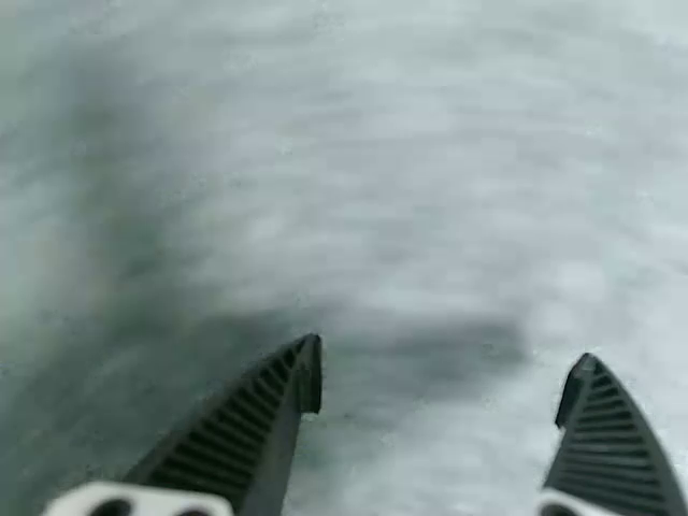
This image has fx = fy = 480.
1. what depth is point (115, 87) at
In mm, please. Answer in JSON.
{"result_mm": 148}
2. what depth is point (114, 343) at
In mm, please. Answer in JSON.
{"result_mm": 138}
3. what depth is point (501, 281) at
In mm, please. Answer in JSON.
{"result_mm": 137}
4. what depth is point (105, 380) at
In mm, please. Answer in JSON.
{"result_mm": 137}
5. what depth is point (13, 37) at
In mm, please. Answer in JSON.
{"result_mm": 155}
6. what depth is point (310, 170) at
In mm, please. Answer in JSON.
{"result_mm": 143}
